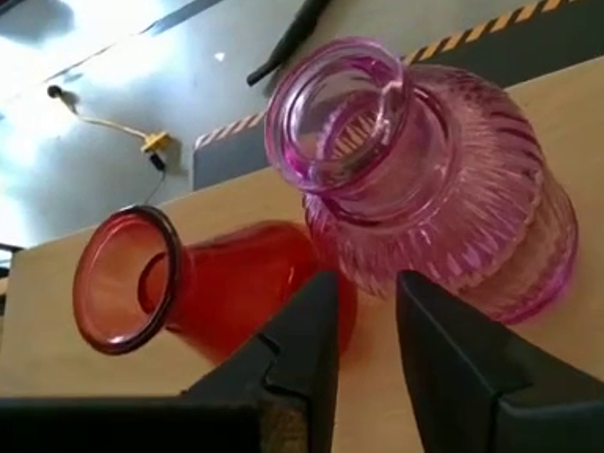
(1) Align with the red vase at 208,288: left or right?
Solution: left
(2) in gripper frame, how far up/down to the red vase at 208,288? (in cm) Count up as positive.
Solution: -2.5
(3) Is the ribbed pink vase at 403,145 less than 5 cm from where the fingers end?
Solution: Yes
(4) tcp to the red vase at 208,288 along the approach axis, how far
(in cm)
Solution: 4.4
